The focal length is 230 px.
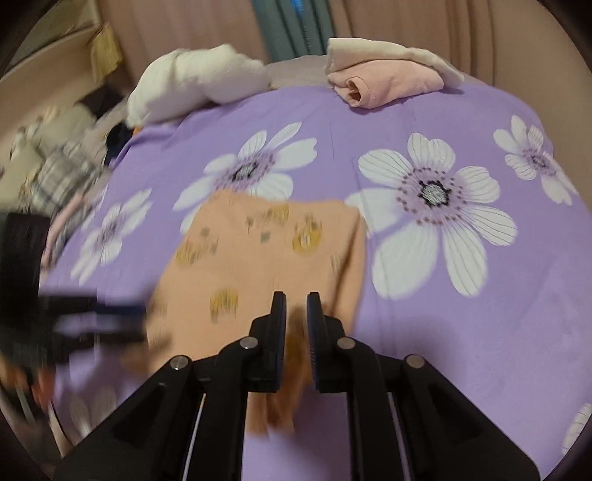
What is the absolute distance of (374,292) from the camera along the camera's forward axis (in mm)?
181

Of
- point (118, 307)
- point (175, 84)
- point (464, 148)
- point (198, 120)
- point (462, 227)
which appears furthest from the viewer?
point (198, 120)

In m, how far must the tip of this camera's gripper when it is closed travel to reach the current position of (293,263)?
0.068

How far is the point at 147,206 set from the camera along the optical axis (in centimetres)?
38.3

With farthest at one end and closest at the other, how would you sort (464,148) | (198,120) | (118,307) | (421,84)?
(198,120) > (421,84) > (464,148) > (118,307)

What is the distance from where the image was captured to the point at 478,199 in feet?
0.705

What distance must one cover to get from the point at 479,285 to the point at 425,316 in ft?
0.217

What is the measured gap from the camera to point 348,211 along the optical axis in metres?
0.220

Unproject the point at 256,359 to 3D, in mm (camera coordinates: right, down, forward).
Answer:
(-14, 41, 72)

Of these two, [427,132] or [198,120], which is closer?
[427,132]

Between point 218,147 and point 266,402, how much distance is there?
475 mm

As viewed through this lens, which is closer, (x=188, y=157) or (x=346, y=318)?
(x=346, y=318)

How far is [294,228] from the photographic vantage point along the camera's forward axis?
0.226m

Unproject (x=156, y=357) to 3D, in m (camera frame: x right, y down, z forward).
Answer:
(-0.131, 0.108, 0.163)

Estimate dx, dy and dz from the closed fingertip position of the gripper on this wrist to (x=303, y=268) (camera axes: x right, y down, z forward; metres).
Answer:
(0.005, -0.015, 0.057)

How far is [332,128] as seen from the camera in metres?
0.357

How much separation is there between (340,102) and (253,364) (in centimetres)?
45.7

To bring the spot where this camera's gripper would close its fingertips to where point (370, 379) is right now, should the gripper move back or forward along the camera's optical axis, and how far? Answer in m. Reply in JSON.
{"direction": "back", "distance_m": 0.073}

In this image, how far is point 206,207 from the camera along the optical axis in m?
0.268

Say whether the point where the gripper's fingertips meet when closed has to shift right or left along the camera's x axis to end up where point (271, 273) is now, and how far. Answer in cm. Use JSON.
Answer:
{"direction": "left", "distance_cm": 2.2}

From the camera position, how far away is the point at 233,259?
208mm

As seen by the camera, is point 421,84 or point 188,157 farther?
point 188,157

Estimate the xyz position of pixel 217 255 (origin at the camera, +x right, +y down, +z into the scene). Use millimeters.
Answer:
(-77, 13, 214)

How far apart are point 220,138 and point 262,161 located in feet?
0.582

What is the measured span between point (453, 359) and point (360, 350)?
12.5 centimetres

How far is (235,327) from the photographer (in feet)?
0.521

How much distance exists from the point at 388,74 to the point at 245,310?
1.400 ft
